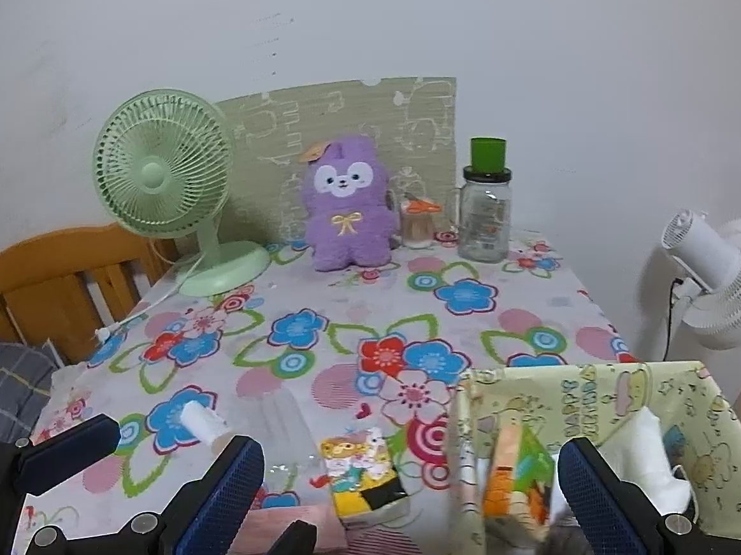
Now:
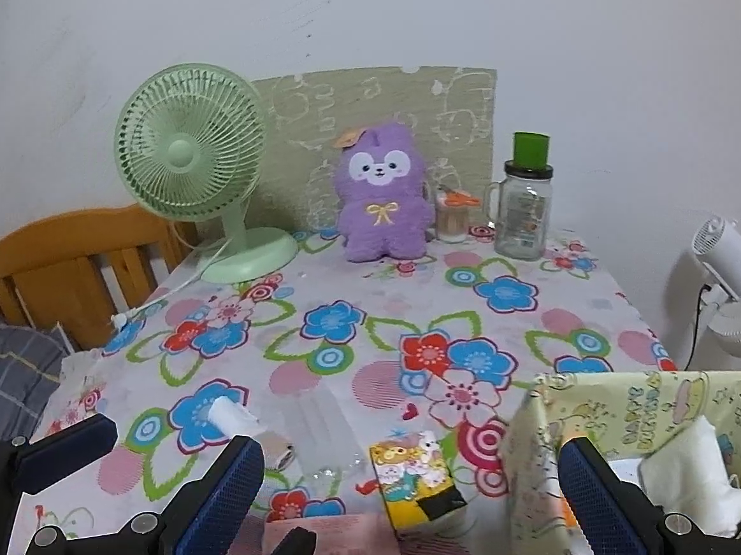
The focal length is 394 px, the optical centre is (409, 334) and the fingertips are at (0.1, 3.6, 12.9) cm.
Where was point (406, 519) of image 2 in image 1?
[350, 509]
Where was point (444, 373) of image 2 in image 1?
[398, 374]
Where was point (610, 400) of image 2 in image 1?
[542, 393]
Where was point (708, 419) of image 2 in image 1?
[653, 410]
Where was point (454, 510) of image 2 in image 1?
[395, 501]
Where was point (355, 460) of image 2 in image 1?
[310, 456]
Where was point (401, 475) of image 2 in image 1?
[347, 469]
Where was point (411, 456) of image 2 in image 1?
[359, 451]
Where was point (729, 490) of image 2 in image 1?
[672, 481]
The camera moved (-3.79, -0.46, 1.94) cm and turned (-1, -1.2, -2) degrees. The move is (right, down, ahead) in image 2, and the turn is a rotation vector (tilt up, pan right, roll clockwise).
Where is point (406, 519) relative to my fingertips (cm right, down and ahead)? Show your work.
In image 1: (350, 509)
Lens distortion: too large to triangulate
Estimated depth ≈ 23.3 cm
Right of the camera ≈ -0.2 cm
Down from the camera ≈ 11.9 cm
From the fingertips = (right, down, depth) − fingertips = (-0.2, 11.9, 23.3) − (0.1, 3.6, 12.9) = (-0.3, 8.3, 10.4) cm
If I closed now, would that point be between the fingertips? no
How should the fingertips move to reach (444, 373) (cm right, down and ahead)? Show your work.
In image 1: (398, 374)
Lens distortion: small
With the camera's turn undone = (398, 374) rotated by (1, 1.2, 2) degrees = (405, 367)
Parallax in x = 405 − 444 = -39 px
Pixels from centre = 405 − 409 = -4 px
Depth = (focal length × move right − pixels from centre × move ahead) / parallax = (394 × (-3.79) − (-4) × 1.94) / (-39) = (-1493.26 − (-7.76)) / (-39) = -1485.5 / (-39) = 38.1 cm
Right of the camera = (x − centre x) × depth / focal length = (444 − 409) × 38.1 / 394 = 3.4 cm
Down from the camera = (y − centre y) × depth / focal length = (373 − 334) × 38.1 / 394 = 3.8 cm
From the fingertips = (right, down, depth) − fingertips = (3.4, 3.8, 38.1) − (0.1, 3.6, 12.9) = (3.3, 0.2, 25.2) cm
If I closed now, would that point be between the fingertips? no
